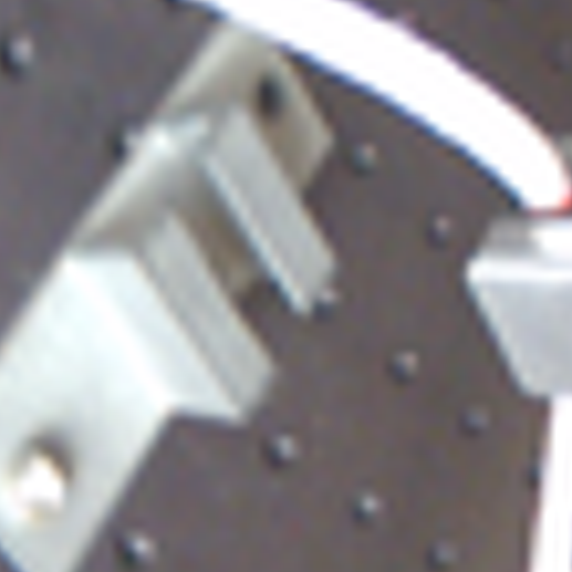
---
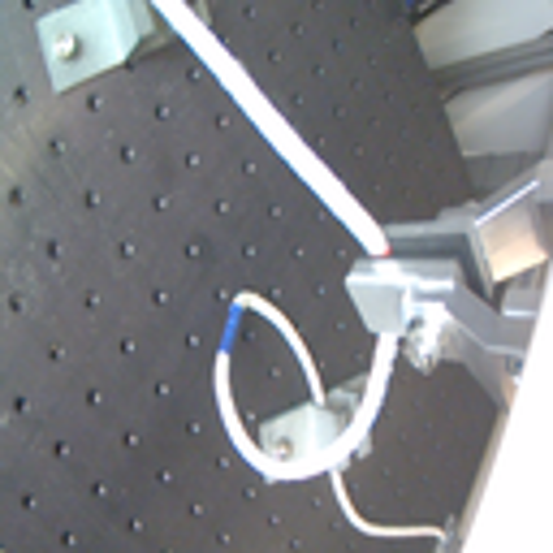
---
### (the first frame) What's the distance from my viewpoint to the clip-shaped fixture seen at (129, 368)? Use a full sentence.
In camera coordinates, the clip-shaped fixture seen at (129, 368) has a depth of 19.4 cm.

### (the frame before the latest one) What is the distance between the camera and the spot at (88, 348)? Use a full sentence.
The range from the camera to the spot at (88, 348) is 18.9 cm.

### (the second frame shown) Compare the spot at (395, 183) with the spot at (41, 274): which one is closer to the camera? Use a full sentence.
Of the spot at (395, 183) and the spot at (41, 274), the one in front from the camera's view is the spot at (41, 274).

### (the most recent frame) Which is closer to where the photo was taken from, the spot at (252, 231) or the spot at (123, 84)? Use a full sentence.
Depth-wise, of the spot at (252, 231) and the spot at (123, 84), the nearer is the spot at (123, 84).

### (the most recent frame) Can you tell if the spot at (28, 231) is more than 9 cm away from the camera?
yes

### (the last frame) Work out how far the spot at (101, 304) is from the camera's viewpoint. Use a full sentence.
The distance from the camera to the spot at (101, 304) is 20.7 cm.

